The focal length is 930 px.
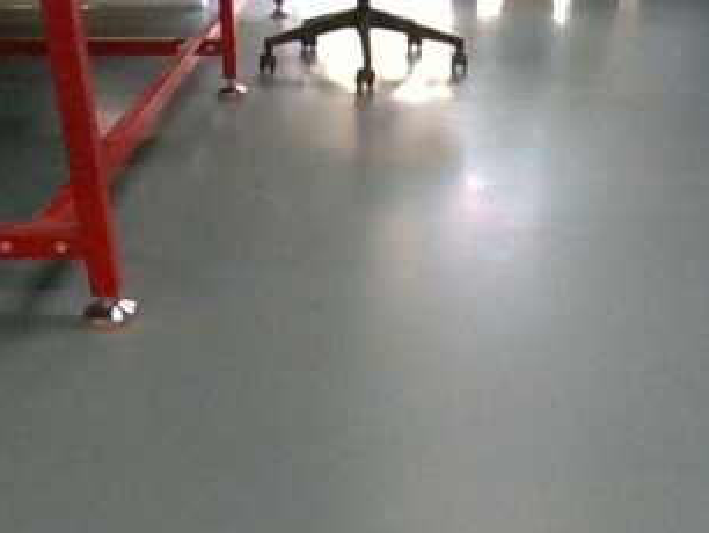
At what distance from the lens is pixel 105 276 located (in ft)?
4.597

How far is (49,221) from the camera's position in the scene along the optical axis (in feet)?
4.732

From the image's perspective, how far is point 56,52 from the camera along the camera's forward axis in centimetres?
124.7

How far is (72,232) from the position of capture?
1.369 m

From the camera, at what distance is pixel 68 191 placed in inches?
60.84

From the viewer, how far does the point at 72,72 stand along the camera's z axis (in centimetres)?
126.2
